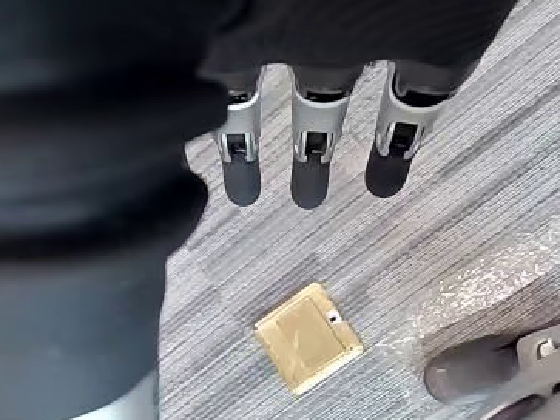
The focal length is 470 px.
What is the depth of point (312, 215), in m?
0.628
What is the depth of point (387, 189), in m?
0.178
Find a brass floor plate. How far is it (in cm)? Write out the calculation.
Position in the image: (309, 342)
Endpoints: (283, 304), (331, 374)
Span in the image = sqrt((331 - 283)^2 + (374 - 304)^2) = 85 px
Actual span ≈ 11.0 cm
Depth = focal length * actual span / span in the image = 470 * 11.0 / 85 = 60.8 cm
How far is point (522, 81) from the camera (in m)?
0.591
